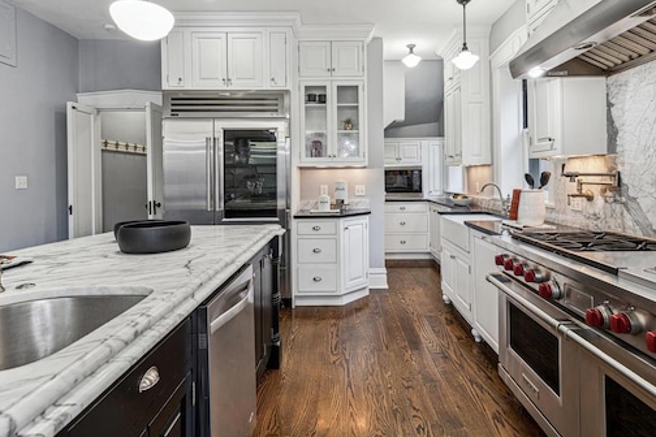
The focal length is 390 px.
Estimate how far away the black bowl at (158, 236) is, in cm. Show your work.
Endpoints: (115, 238), (191, 235)
True size ≈ 29.2 cm
Size in pixels = √((191 − 115)² + (238 − 235)²) = 76 px
Distance from the camera = focal length × true size / size in pixels = 390 × 29.2 / 76 = 149.8 cm
